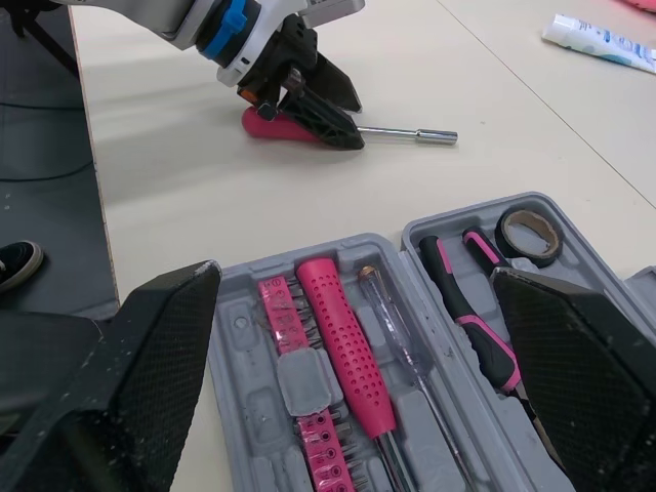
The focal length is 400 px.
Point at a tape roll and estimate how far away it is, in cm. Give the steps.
Position in the image: (527, 217)
Opposite edges: (496, 225), (561, 247)
Apparent span = sqrt((561 - 496)**2 + (247 - 225)**2) = 69 px
Real span ~ 4.4 cm
Depth = focal length * real span / apparent span = 400 * 4.4 / 69 = 25.5 cm
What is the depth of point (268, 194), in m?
0.286
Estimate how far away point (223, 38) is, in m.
0.253
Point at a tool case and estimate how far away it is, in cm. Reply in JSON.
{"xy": [506, 456], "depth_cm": 18.9}
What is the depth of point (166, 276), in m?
0.083
